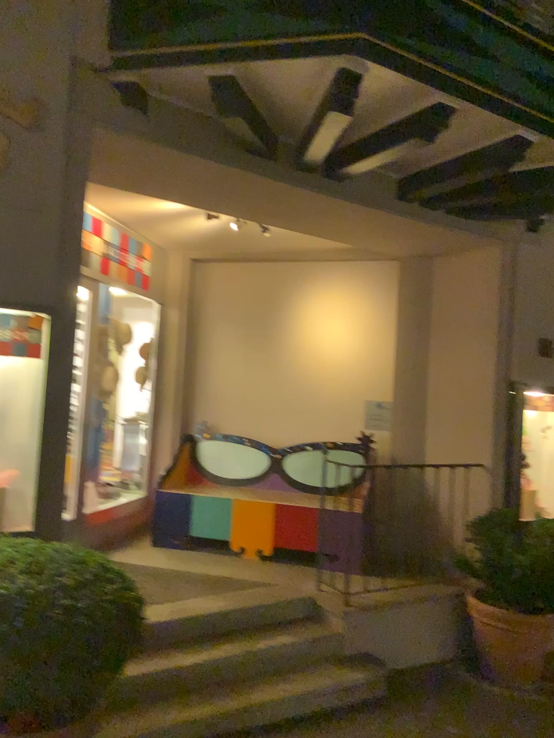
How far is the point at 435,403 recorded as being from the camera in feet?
16.0

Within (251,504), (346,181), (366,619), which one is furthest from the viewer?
(251,504)

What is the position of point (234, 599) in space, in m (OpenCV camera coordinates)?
(-0.26, 1.45, 3.73)

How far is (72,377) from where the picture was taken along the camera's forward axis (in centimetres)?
278

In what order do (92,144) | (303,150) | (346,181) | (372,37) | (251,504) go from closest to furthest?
1. (372,37)
2. (92,144)
3. (303,150)
4. (346,181)
5. (251,504)

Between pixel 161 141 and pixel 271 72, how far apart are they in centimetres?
66

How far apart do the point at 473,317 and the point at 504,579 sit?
1903 millimetres

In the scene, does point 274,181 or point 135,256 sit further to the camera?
point 135,256

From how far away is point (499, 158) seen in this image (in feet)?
10.8

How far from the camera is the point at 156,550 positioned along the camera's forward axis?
4703 mm

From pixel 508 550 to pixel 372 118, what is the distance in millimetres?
2640

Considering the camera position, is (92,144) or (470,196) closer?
(92,144)

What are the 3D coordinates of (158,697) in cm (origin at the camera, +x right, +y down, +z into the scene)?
(-57, 164, 299)

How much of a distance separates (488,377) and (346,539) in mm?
1544

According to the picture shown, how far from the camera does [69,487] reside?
9.23 feet

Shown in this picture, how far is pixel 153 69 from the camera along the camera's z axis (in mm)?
2809

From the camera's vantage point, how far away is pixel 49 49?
267cm

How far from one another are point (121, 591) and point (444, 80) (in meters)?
2.54

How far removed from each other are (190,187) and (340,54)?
1.32m

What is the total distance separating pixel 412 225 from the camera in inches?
164

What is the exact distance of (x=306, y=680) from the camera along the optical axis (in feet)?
10.8

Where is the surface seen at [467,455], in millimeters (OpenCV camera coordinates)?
(1440, 711, 4617)

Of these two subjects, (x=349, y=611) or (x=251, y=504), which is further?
(x=251, y=504)
